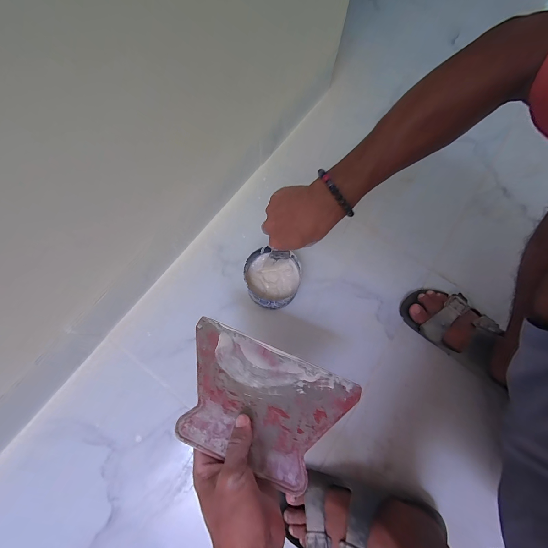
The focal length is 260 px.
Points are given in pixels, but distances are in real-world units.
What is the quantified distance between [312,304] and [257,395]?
0.259 meters

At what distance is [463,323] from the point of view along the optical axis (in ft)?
1.568

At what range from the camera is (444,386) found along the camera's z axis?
472mm

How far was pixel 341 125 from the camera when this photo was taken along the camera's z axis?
0.639 meters

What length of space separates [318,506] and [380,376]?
0.230m

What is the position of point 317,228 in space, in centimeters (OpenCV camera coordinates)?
(5.3, -5.6, 31.7)

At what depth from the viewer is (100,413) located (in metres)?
0.457

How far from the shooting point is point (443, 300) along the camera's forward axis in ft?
1.657

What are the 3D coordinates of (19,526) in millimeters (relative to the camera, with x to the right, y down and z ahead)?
(-399, 395, 404)

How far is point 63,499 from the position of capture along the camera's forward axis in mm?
415

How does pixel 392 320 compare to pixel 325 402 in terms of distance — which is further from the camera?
pixel 392 320

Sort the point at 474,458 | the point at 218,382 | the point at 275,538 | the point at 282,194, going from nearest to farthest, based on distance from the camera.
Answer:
the point at 275,538 → the point at 218,382 → the point at 282,194 → the point at 474,458

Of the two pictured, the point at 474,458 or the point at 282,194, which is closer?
the point at 282,194

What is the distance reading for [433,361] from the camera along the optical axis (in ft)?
1.600

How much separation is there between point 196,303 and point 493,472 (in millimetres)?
581

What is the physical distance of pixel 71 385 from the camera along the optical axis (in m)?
0.466

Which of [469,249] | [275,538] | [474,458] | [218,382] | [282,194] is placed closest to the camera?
[275,538]

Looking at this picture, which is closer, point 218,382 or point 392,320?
point 218,382

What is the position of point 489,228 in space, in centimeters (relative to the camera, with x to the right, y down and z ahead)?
(47.7, -10.1, 57.2)

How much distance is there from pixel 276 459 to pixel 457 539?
371mm

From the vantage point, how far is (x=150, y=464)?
436 millimetres

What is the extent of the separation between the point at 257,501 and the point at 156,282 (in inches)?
16.64

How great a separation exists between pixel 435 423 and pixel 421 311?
19.6 centimetres
